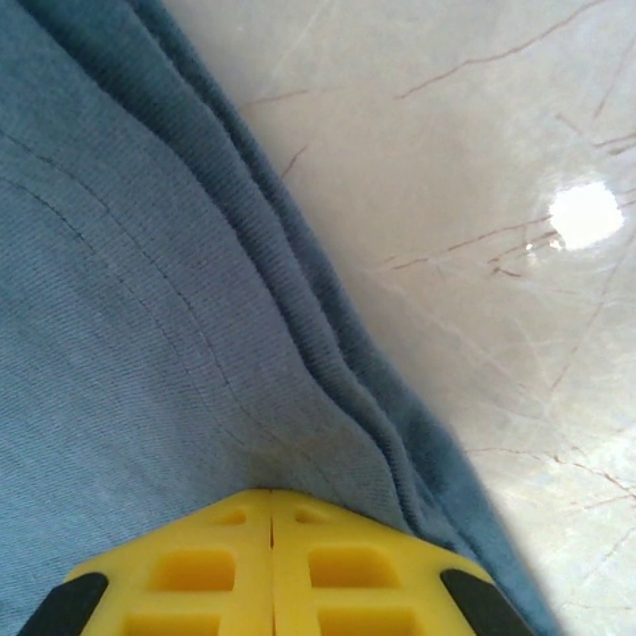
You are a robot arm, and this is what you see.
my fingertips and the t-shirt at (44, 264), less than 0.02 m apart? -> no
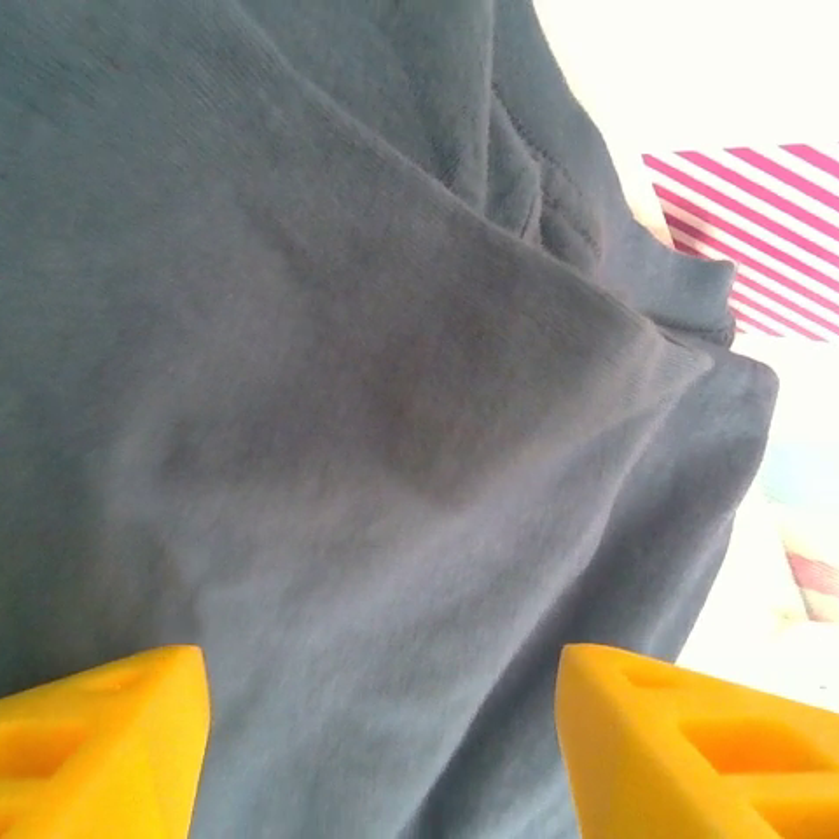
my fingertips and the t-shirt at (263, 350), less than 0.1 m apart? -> yes
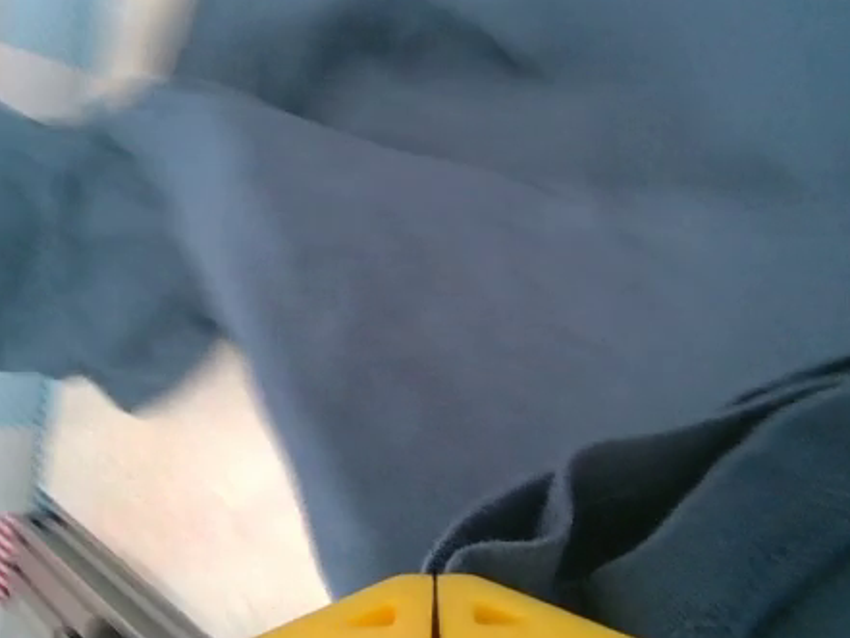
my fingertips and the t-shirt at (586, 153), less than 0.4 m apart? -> yes
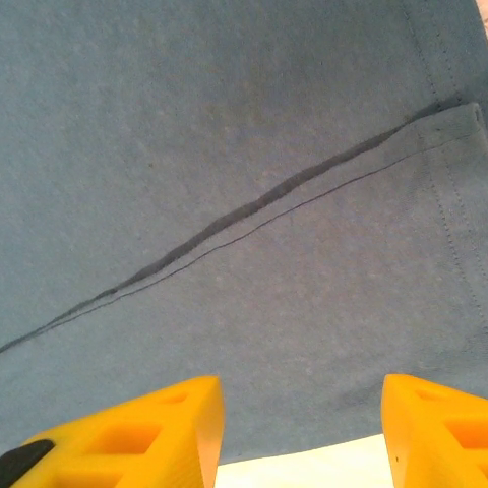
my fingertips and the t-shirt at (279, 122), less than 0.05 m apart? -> no
